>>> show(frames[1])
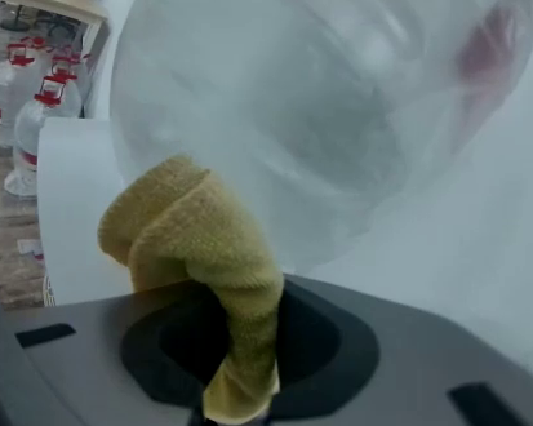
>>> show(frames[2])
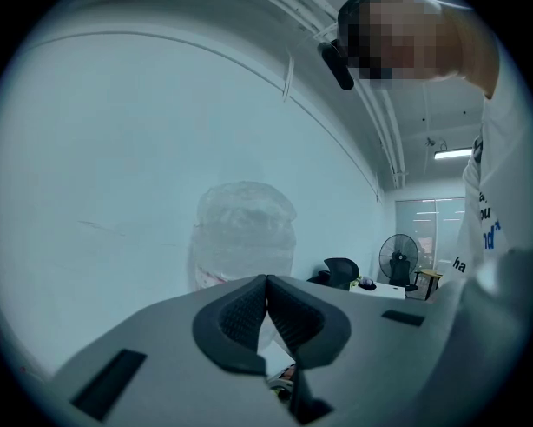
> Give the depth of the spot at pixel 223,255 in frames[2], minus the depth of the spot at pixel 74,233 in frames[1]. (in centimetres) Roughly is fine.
12 centimetres.
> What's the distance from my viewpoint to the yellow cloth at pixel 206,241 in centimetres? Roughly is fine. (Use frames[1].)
Around 7 centimetres.
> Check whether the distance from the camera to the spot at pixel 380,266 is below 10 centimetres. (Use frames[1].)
No.
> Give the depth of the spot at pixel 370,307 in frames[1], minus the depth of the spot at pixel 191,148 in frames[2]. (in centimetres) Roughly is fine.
-32 centimetres.
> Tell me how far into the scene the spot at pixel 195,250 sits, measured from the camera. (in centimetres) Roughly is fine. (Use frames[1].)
Around 7 centimetres.
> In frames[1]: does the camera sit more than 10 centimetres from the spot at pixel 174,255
No.
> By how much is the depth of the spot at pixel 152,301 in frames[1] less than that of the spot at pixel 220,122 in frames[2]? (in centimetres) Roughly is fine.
38 centimetres.
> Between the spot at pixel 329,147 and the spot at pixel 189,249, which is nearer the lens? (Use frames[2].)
The spot at pixel 189,249.
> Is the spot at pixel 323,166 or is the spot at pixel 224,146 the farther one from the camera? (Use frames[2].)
The spot at pixel 323,166.
